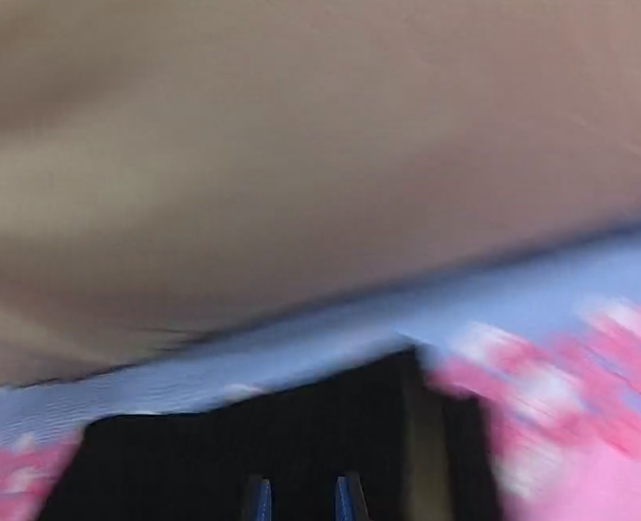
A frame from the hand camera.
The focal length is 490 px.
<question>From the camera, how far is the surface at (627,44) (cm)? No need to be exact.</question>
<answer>22</answer>
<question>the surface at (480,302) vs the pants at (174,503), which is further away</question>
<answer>surface at (480,302)</answer>
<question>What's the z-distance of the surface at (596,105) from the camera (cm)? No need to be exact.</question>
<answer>25</answer>
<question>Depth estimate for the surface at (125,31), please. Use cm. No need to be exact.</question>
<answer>23</answer>
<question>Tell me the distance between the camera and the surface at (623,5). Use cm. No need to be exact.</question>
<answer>21</answer>
